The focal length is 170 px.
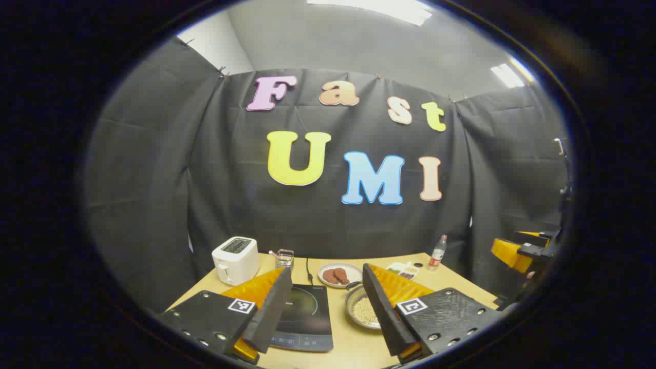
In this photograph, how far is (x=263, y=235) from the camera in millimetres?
880

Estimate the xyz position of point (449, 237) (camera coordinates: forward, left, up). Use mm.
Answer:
(941, -935, -458)

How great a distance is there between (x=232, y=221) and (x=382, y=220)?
919 millimetres

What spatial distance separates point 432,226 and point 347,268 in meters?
0.68

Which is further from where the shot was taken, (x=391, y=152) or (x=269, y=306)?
(x=391, y=152)

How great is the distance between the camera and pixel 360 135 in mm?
938

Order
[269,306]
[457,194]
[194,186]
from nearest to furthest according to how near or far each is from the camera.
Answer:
[269,306] → [194,186] → [457,194]

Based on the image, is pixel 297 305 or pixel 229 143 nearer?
pixel 297 305

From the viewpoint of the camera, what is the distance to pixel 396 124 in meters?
0.96

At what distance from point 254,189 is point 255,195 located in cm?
4.4

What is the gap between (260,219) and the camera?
88.2cm

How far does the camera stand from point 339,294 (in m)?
0.53

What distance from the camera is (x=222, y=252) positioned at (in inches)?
19.25

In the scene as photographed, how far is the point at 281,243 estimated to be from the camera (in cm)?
88.7

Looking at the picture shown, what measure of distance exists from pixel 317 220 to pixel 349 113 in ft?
2.52

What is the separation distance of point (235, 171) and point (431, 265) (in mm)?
1301

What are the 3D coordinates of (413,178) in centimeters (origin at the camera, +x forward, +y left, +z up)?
(94.8, -54.7, 4.4)

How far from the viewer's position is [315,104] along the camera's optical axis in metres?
0.93

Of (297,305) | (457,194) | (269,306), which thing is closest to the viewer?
(269,306)

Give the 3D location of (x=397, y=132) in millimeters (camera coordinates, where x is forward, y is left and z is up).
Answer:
(954, -450, 390)

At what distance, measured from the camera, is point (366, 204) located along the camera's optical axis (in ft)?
3.03

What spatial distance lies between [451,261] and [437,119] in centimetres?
132.9

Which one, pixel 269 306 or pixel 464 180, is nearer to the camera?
pixel 269 306
